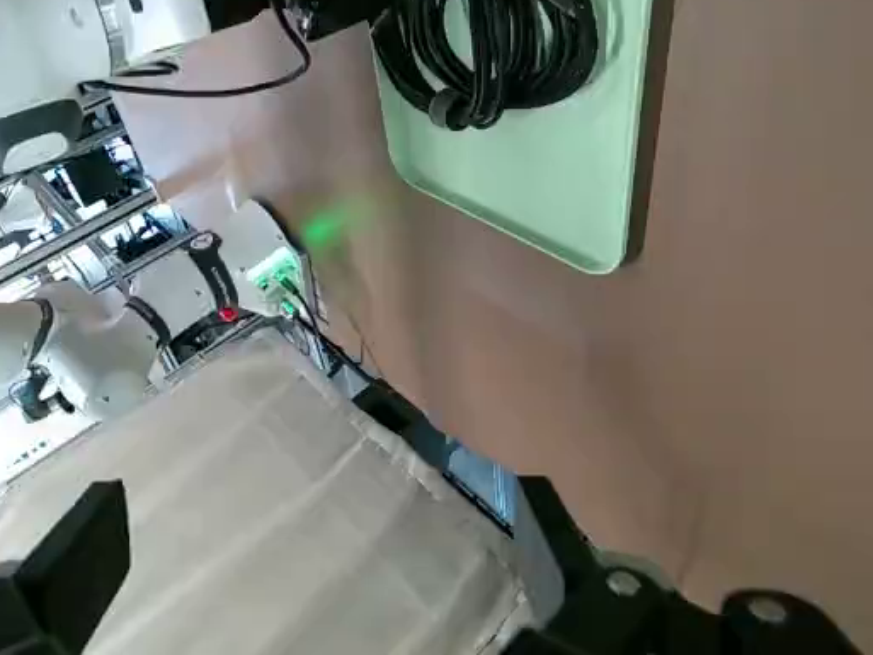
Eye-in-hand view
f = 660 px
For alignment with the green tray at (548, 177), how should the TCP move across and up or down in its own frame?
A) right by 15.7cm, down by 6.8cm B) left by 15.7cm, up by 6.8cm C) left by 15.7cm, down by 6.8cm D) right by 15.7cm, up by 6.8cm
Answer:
D
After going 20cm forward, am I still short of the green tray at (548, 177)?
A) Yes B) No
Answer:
A
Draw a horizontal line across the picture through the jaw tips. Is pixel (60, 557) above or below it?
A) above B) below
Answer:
B
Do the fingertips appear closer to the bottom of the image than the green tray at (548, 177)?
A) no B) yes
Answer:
B
